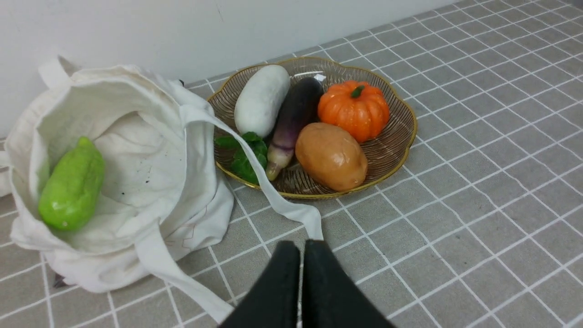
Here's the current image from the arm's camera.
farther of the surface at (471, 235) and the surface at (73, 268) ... the surface at (471, 235)
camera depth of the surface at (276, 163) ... 0.432 m
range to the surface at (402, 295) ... 0.357 m
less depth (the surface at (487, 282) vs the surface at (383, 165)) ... the surface at (487, 282)
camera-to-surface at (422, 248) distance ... 0.391 m
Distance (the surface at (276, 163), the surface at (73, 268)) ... 0.206 m
